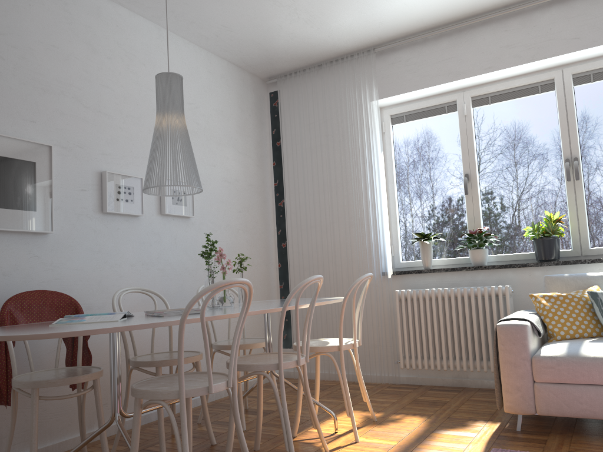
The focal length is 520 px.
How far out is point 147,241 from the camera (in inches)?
146

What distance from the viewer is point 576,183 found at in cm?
395

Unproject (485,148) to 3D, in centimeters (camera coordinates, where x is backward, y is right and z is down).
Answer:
(-435, 153, -73)

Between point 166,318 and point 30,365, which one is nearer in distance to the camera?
point 166,318

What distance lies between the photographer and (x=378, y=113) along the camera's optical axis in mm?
4500

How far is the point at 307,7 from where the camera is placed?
387 cm

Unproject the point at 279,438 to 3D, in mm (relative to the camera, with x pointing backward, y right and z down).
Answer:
(-3004, -127, 1172)

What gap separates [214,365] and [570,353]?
102 inches

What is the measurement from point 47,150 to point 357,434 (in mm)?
2398

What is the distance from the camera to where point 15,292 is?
2854 millimetres

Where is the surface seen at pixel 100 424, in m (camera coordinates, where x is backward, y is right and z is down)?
(-2.52, -0.97, 0.91)

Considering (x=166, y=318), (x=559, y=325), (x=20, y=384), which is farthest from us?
(x=559, y=325)

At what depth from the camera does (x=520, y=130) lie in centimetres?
421

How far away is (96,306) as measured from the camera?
3288mm

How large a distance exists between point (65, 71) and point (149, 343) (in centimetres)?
186

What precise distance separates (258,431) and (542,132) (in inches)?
123

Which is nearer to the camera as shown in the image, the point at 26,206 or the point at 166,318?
the point at 166,318

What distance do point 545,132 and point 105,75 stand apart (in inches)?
130

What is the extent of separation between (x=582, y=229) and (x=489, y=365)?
124cm

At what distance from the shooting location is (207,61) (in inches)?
176

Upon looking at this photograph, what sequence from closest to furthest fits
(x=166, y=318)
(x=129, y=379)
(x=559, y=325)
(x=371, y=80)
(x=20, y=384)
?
(x=166, y=318), (x=20, y=384), (x=129, y=379), (x=559, y=325), (x=371, y=80)

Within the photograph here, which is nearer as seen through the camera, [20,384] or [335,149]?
[20,384]

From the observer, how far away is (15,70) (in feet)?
9.77
